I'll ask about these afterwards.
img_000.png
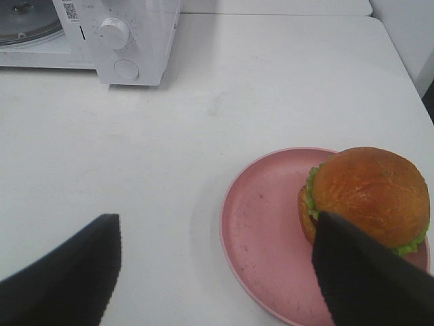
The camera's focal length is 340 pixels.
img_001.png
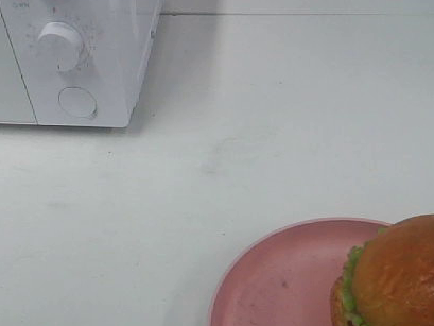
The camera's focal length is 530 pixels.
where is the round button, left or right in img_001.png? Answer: left
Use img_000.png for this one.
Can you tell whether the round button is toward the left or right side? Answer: left
